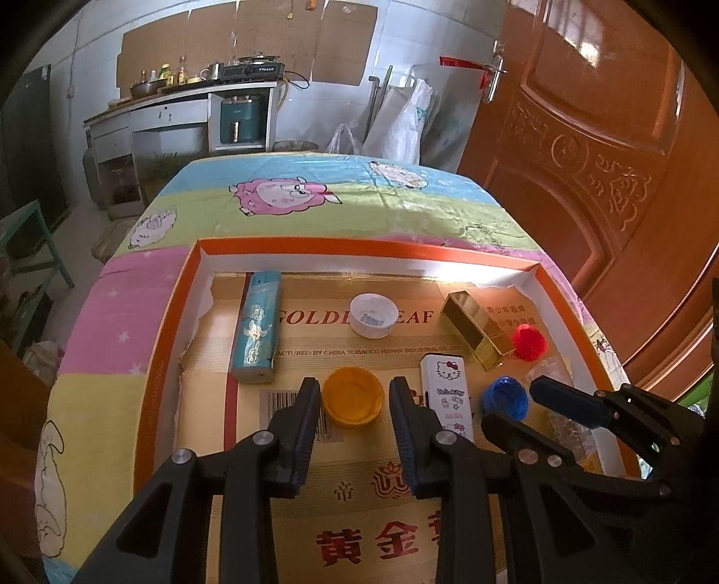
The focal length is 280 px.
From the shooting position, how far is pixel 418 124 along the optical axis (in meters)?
1.038

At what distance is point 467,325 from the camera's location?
178 millimetres

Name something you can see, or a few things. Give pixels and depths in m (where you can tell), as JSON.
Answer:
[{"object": "blue cap", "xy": [506, 398], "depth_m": 0.147}, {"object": "teal box", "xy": [256, 333], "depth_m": 0.144}, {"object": "green stool", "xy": [51, 244]}, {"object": "shallow orange-rimmed tray", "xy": [360, 248], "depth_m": 0.194}, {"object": "white cap", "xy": [374, 315], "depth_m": 0.171}, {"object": "yellow cap", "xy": [353, 398], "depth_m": 0.131}]

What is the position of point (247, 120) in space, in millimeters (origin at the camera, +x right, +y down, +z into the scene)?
(-589, -1046, 1130)

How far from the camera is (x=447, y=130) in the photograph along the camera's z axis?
3.812 ft

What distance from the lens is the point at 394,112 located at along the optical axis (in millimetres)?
1049

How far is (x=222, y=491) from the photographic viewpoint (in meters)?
0.063

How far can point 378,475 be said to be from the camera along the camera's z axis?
0.386 ft

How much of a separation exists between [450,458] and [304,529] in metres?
0.080

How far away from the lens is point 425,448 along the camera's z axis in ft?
0.248

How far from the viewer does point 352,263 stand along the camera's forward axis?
0.201 m

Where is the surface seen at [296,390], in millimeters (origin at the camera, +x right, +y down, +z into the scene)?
(-32, 40, 138)

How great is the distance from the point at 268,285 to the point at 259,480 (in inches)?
5.18

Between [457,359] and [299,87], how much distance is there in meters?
1.887

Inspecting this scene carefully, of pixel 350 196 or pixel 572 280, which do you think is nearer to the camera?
pixel 350 196

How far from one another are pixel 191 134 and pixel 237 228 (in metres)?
1.662

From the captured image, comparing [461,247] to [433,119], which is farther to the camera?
[433,119]
